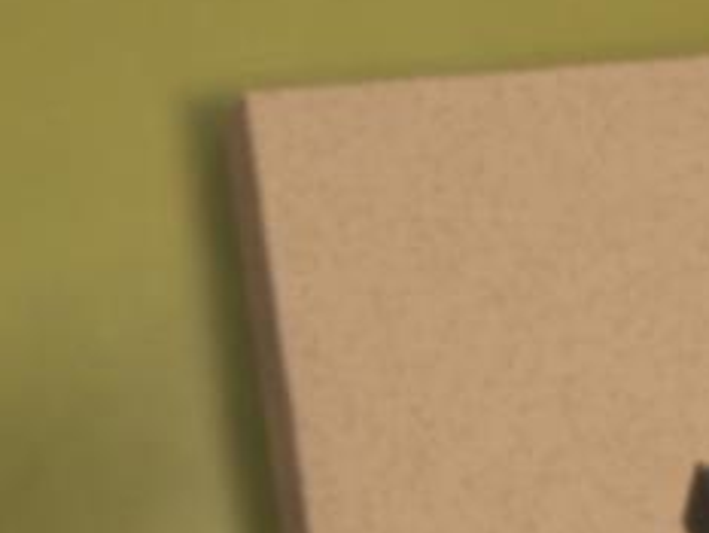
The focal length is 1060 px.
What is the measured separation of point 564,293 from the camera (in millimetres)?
209

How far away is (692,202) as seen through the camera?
220mm

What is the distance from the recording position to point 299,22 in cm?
23.0

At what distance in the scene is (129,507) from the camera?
204 mm
